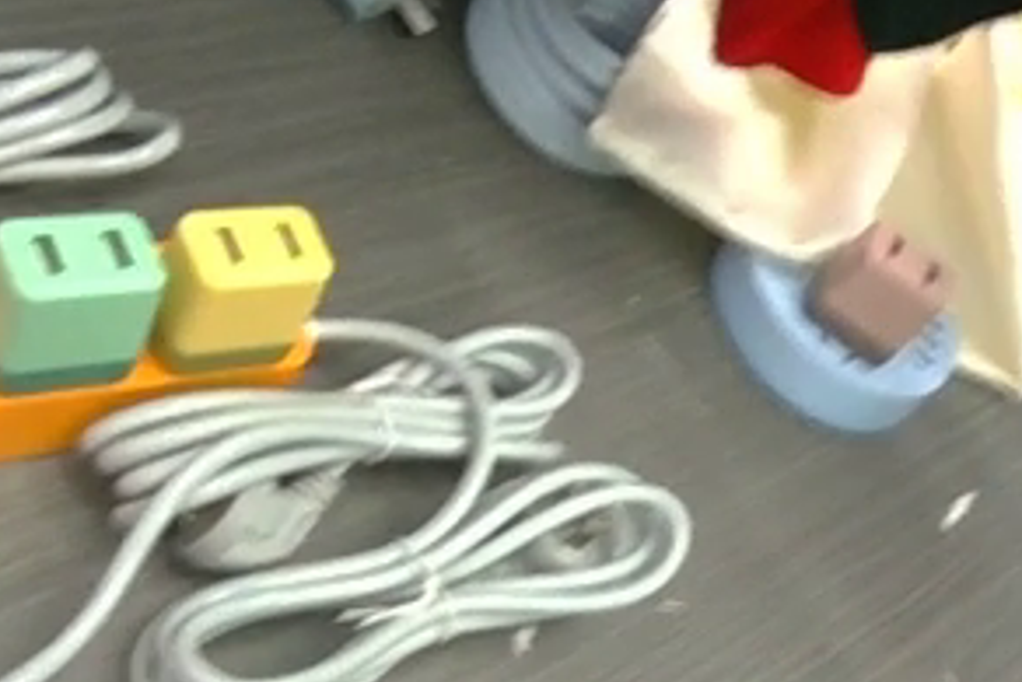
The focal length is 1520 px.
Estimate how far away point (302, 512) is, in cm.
45.1
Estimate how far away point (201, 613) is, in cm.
41.0
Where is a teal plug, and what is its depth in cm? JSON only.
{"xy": [68, 292], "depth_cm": 37.5}
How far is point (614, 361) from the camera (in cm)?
57.6
